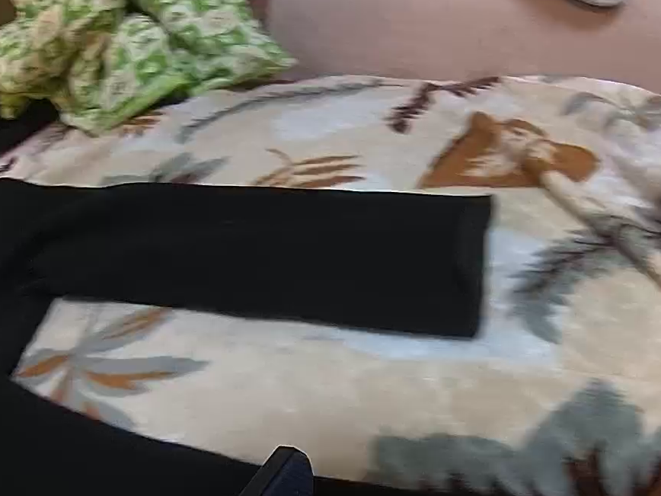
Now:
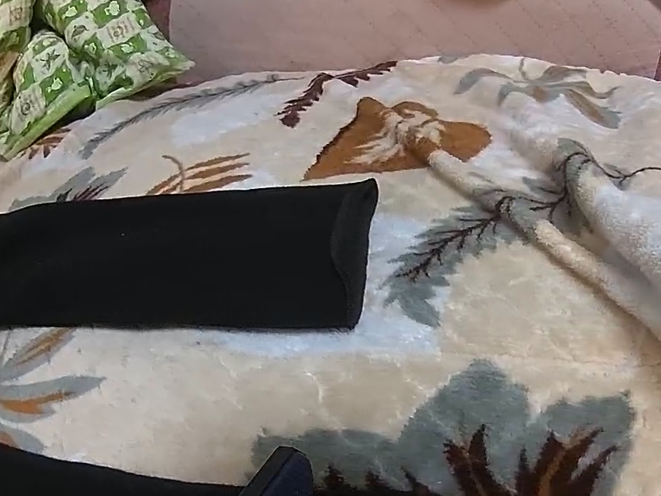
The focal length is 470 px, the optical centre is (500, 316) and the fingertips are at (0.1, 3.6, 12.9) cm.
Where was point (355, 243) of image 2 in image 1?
[473, 255]
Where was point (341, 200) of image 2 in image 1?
[460, 213]
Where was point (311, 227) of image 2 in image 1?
[430, 236]
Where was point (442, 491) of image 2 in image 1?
out of view
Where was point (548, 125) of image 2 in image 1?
[656, 156]
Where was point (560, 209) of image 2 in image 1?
out of view
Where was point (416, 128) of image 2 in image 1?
[529, 147]
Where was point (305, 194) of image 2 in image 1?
[423, 202]
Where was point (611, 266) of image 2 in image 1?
out of view
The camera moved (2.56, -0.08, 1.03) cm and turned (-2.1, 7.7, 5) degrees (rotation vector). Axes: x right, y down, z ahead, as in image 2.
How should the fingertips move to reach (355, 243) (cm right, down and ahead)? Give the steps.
Match in image 1: (473, 255)
Lens distortion: too large to triangulate
Depth by eye ~ 22.1 cm
Right of the camera ~ -7.1 cm
Down from the camera ~ -3.6 cm
From the fingertips = (right, down, depth) - fingertips = (-7.1, -3.6, 22.1) - (0.1, 3.6, 12.9) = (-7.2, -7.2, 9.2) cm
Between the fingers? no
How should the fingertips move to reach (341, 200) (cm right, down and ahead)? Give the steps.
Match in image 1: (460, 213)
Lens distortion: too large to triangulate
Depth by eye ~ 24.1 cm
Right of the camera ~ -8.7 cm
Down from the camera ~ -6.3 cm
From the fingertips = (right, down, depth) - fingertips = (-8.7, -6.3, 24.1) - (0.1, 3.6, 12.9) = (-8.8, -9.9, 11.2) cm
Between the fingers? no
